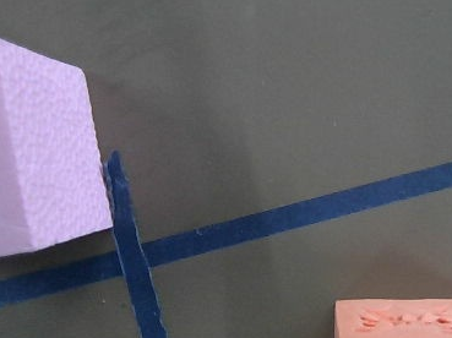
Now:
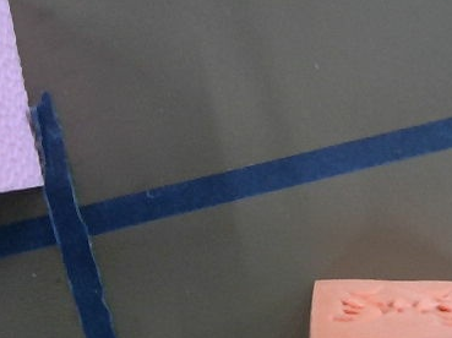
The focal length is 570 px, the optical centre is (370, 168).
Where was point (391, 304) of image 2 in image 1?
[400, 318]
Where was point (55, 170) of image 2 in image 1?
[122, 214]
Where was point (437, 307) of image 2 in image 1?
[438, 320]
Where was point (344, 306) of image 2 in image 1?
[363, 320]
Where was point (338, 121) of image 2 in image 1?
[353, 169]
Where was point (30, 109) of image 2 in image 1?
[102, 165]
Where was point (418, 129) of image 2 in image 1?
[418, 174]
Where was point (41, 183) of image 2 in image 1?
[111, 224]
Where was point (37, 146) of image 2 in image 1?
[108, 194]
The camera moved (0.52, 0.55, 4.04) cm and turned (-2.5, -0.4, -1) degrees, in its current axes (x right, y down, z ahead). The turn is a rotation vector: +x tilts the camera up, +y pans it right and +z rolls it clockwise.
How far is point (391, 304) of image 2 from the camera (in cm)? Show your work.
Same point in image 1: (400, 318)
Lens distortion: small
Corrected for the turn = (400, 318) rotated by (2.5, 0.4, 1) degrees = (401, 292)
Parallax in y = 292 - 304 = -12 px
Pixels from centre = 292 - 168 = 124 px
Depth = (focal length * move down - pixels from centre * move ahead) / parallax = (570 * 0.55 - 124 * 4.04) / (-12) = (313.5 - 500.96) / (-12) = -187.46 / (-12) = 15.6 cm
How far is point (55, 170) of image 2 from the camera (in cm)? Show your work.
Same point in image 1: (122, 214)
Lens distortion: small
Corrected for the turn = (122, 214) rotated by (2.5, 0.4, 1) degrees = (127, 185)
Parallax in x = 127 - 55 = 72 px
Pixels from centre = 127 - 370 = -243 px
Depth = (focal length * move right - pixels from centre * move ahead) / parallax = (570 * 0.52 - (-243) * 4.04) / 72 = (296.4 - (-981.72)) / 72 = 1278.12 / 72 = 17.8 cm
